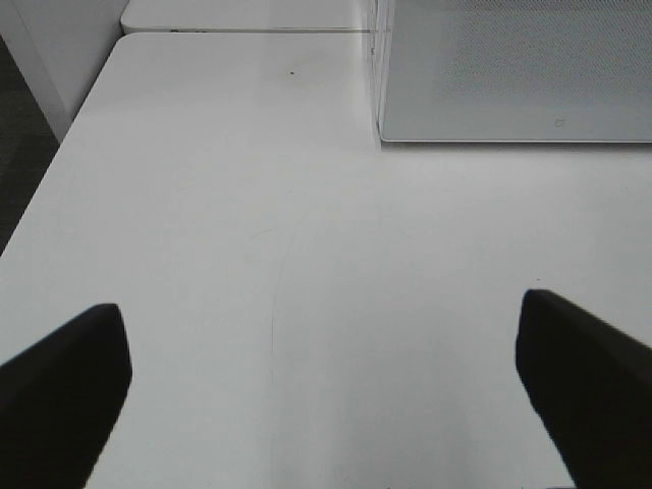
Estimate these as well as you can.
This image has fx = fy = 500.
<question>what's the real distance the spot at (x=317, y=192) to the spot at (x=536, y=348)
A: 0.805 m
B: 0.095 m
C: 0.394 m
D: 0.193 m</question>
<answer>C</answer>
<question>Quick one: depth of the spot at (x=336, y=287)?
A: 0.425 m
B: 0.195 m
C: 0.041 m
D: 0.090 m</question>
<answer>A</answer>
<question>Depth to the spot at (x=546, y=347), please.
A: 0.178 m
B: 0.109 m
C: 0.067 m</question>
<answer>B</answer>
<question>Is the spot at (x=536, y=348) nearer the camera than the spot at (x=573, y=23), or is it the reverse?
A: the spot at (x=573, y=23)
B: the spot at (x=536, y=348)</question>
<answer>B</answer>
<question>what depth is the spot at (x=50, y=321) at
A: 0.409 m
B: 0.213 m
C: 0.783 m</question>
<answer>A</answer>
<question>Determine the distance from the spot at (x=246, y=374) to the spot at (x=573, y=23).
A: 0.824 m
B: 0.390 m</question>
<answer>B</answer>
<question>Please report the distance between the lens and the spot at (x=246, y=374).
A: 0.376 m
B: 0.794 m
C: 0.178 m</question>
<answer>A</answer>
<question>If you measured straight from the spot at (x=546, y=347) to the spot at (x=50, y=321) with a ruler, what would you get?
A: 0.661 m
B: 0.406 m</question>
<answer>B</answer>
